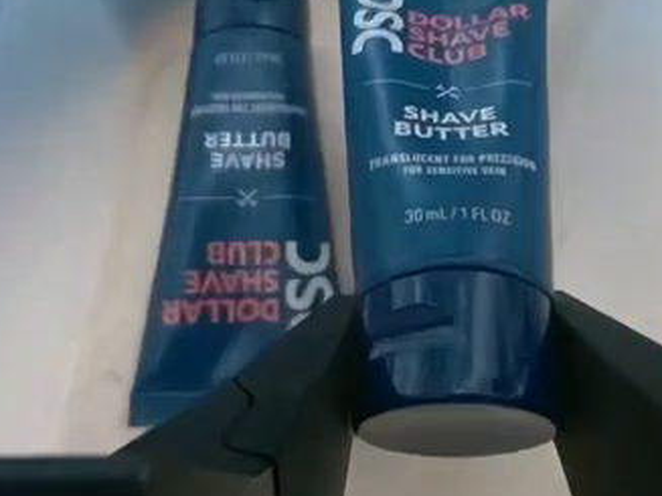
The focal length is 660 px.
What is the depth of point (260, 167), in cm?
14.1
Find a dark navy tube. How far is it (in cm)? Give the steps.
Pixel: (446, 150)
Opposite edges: (350, 208), (546, 205)
Apparent size = sqrt((546 - 350)^2 + (208 - 205)^2) = 196 px
True size ≈ 2.9 cm
Distance from the camera = focal length * true size / apparent size = 660 * 2.9 / 196 = 9.8 cm
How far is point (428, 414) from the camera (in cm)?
8.4
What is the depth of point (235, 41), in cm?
15.1
